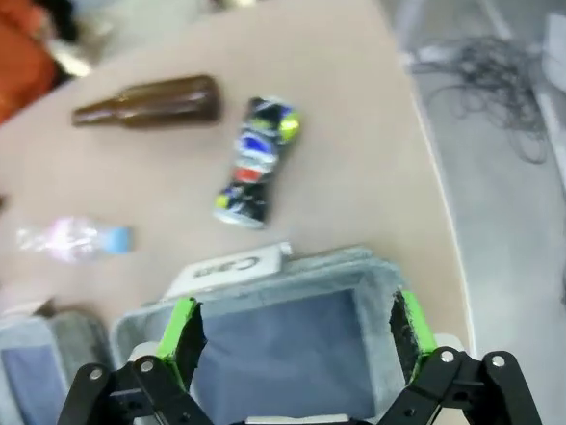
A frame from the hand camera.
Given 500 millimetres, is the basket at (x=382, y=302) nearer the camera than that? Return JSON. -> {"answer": true}
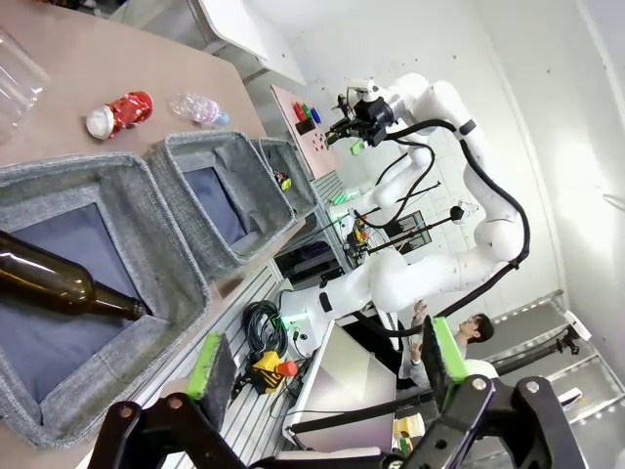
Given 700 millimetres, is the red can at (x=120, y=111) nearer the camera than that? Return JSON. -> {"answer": true}
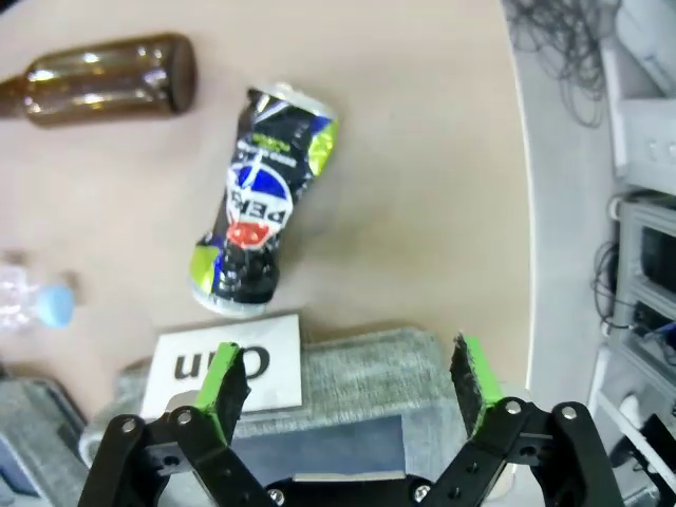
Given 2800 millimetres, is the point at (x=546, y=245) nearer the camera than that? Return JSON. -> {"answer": true}
